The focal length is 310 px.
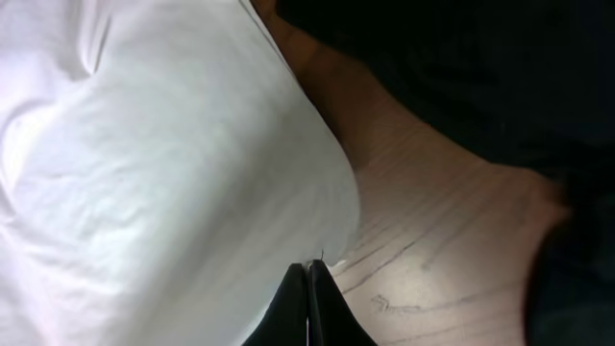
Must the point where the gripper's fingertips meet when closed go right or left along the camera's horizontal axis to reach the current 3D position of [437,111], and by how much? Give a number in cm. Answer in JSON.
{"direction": "right", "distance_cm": 9.0}

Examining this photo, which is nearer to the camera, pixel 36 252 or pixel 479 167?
pixel 479 167

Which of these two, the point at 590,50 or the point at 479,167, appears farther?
the point at 479,167

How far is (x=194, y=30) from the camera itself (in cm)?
22.6

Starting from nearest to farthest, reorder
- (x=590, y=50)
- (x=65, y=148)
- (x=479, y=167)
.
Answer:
(x=590, y=50) < (x=479, y=167) < (x=65, y=148)

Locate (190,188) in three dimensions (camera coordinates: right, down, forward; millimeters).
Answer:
(-93, 14, 255)

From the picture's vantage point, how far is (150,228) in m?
0.268

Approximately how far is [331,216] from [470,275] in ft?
0.398

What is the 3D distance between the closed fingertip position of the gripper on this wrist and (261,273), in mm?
184

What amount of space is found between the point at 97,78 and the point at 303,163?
0.574 ft

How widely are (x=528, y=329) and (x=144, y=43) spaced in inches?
14.62

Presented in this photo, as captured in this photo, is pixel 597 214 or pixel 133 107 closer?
pixel 597 214

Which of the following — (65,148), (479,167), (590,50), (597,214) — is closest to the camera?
(590,50)

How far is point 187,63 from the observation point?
0.232 m

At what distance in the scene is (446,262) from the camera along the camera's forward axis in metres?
0.249

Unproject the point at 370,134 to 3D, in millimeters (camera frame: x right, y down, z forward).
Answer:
(49, -28, 232)

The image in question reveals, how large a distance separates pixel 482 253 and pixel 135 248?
291 millimetres

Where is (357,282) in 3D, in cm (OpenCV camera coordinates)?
(4.5, 9.4, 26.4)

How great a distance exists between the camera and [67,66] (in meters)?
0.244

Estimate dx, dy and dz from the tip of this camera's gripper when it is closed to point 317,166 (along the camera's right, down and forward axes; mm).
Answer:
(10, -39, 146)

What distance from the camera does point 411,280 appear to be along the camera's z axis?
25.7cm

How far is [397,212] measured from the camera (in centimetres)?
24.4

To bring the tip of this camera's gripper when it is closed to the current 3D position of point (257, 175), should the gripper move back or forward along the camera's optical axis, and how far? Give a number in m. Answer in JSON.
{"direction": "forward", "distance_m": 0.152}

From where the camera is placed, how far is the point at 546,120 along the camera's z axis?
0.188m

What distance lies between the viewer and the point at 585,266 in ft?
0.666

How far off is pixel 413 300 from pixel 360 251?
0.063 meters

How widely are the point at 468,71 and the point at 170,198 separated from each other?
9.36 inches
